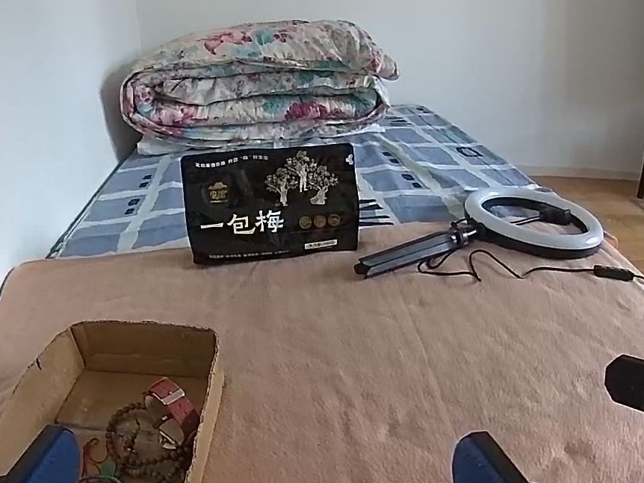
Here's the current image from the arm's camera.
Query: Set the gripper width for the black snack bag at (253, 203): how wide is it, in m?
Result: 0.15m wide.
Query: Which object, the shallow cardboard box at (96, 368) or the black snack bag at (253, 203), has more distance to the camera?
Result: The black snack bag is the farther one.
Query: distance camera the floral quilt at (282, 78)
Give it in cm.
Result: About 112cm.
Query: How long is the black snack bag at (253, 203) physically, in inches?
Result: About 9in, I think.
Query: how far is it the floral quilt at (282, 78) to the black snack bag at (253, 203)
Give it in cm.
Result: Straight line: 69cm.
